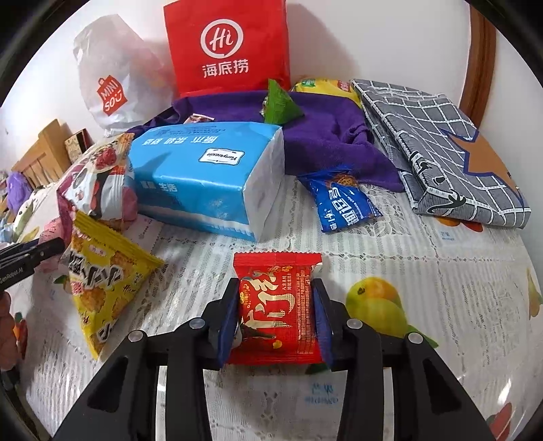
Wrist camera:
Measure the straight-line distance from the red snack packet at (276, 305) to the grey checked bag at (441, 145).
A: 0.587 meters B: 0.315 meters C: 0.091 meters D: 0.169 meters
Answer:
B
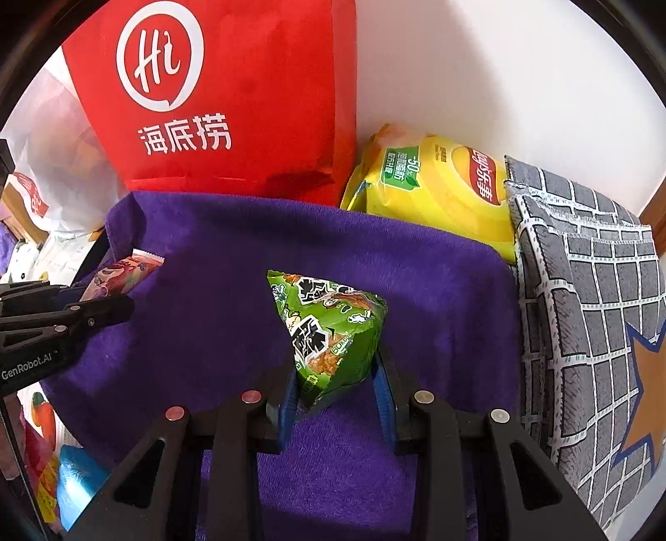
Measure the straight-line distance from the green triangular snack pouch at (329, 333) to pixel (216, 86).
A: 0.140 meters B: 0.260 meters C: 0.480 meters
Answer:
A
